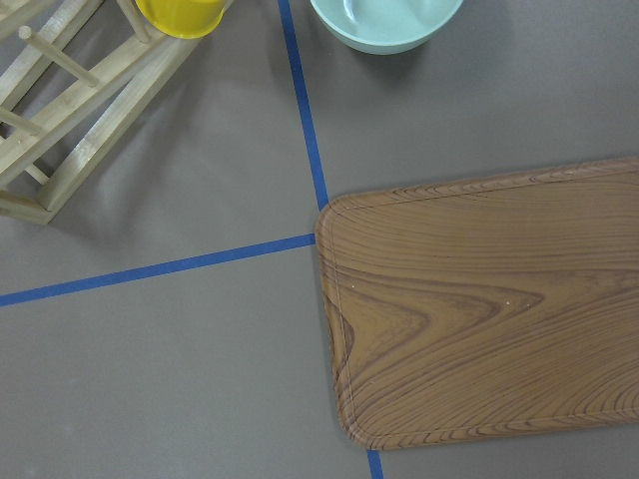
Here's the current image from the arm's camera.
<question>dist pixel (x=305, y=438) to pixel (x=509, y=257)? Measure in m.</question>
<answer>0.230 meters</answer>
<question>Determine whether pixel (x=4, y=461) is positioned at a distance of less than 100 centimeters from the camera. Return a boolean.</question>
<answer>true</answer>
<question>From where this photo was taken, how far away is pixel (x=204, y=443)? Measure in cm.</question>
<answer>40.1 centimeters</answer>
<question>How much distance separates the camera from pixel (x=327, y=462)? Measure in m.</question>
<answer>0.393 meters</answer>
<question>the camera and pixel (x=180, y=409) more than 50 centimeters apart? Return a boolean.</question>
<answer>false</answer>
